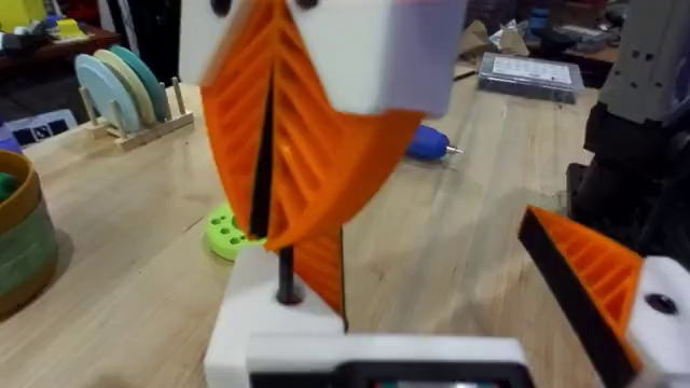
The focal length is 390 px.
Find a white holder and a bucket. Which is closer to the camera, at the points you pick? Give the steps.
White holder: at (264, 322), depth ≈ 10.3 cm
Bucket: at (22, 233), depth ≈ 31.2 cm
Comparison: 10.3 < 31.2
Closer to the camera: white holder
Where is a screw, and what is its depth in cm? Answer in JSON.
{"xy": [287, 282], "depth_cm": 11.2}
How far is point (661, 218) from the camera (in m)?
0.39
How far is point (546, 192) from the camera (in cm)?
51.0
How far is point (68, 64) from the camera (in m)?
1.47
